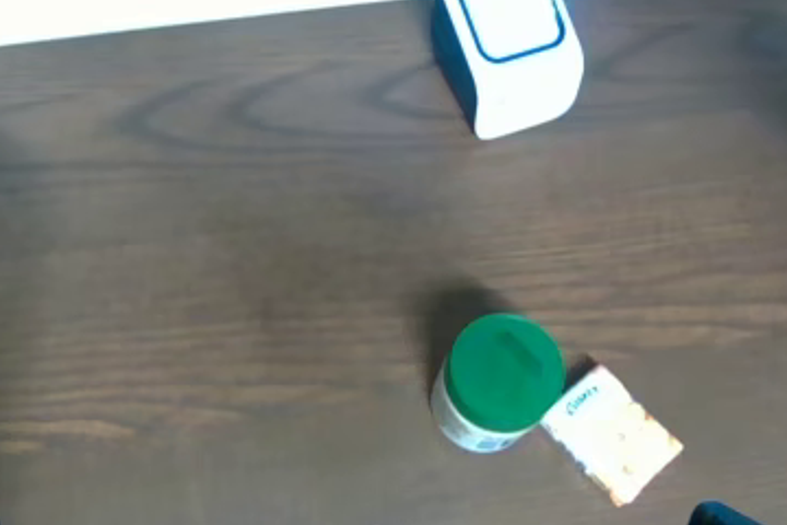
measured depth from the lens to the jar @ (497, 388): 40.6 centimetres
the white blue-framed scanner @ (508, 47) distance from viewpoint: 52.4 centimetres
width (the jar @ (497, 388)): 6.3 centimetres
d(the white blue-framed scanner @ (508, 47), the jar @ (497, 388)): 26.6 centimetres
